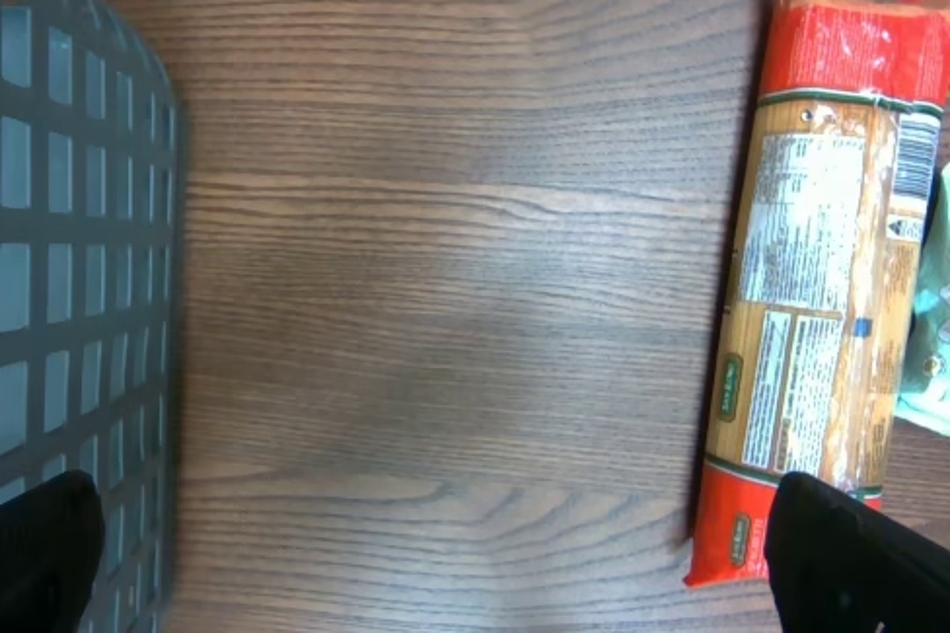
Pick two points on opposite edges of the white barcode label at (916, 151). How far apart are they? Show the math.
Actual span ~ 4.1 cm
Endpoints: (910, 203), (921, 114)
Apparent span = sqrt((921 - 910)**2 + (203 - 114)**2) = 90 px
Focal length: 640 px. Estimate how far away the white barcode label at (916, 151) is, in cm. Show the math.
Depth = focal length * actual span / apparent span = 640 * 4.1 / 90 = 29.2 cm
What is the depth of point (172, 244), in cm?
33.3
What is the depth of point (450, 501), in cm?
34.7
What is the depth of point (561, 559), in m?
0.343
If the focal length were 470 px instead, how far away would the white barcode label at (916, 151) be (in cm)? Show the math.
Depth = focal length * actual span / apparent span = 470 * 4.1 / 90 = 21.4 cm
